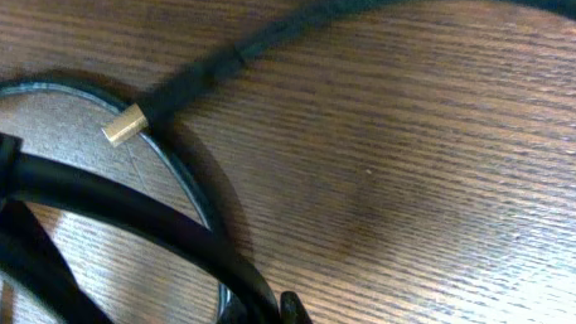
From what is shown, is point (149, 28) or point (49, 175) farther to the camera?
point (149, 28)

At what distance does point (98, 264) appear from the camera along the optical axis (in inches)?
5.31

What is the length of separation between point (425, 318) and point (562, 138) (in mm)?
54

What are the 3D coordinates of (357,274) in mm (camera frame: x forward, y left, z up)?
(109, -18, -30)

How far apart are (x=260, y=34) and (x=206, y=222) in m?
0.054

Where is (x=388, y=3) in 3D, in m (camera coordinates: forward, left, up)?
(0.098, -0.024, 0.038)

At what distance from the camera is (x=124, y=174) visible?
0.415 ft

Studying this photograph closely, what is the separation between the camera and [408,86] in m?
0.099

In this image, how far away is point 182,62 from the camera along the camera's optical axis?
0.379 ft

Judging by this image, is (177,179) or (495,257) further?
(177,179)

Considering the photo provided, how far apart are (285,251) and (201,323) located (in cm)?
3.8

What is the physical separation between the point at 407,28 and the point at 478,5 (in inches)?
0.61

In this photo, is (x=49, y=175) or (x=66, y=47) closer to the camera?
(x=49, y=175)

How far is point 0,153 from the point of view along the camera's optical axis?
60 millimetres

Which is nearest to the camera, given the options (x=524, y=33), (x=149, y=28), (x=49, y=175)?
(x=49, y=175)

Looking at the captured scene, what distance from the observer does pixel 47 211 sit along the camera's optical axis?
138 mm

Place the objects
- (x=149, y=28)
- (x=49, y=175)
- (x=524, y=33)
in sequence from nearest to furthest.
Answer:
(x=49, y=175)
(x=524, y=33)
(x=149, y=28)

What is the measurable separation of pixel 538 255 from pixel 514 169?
0.82 inches

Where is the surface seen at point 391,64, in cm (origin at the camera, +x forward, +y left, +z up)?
(10.0, -2.5, 2.3)

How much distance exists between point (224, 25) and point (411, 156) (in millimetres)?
60

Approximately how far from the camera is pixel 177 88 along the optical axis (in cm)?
11.4

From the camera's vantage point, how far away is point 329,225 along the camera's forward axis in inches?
4.32

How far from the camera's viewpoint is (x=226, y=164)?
116 mm
